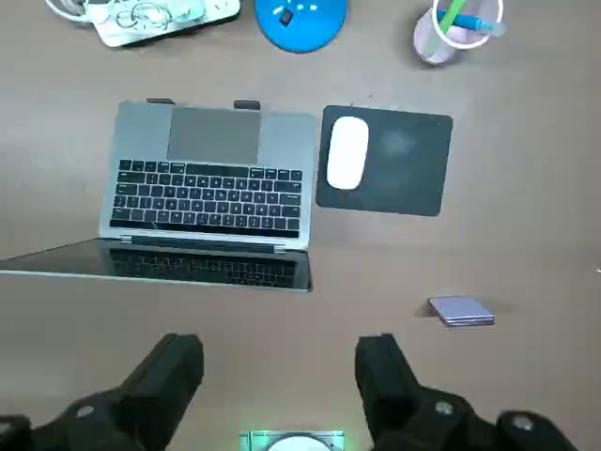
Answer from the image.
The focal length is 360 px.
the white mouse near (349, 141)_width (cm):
5.7
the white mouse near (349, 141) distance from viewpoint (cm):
56.1
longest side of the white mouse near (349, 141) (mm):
111
